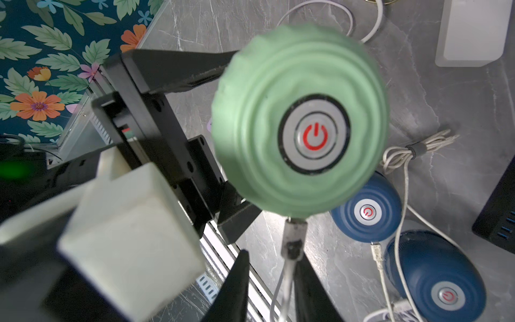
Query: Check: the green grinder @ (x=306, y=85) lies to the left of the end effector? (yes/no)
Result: no
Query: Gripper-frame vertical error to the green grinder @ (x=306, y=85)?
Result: up 80 millimetres
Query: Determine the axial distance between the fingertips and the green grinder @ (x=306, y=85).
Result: 7 millimetres
